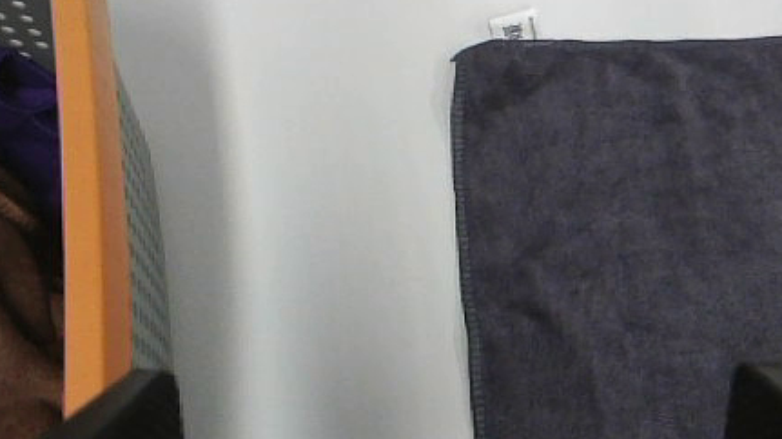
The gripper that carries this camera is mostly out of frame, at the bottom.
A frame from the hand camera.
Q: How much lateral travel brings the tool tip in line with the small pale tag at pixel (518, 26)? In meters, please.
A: Roughly 0.040 m right for the small pale tag at pixel (518, 26).
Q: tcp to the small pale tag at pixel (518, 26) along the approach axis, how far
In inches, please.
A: The small pale tag at pixel (518, 26): 14.6 in.
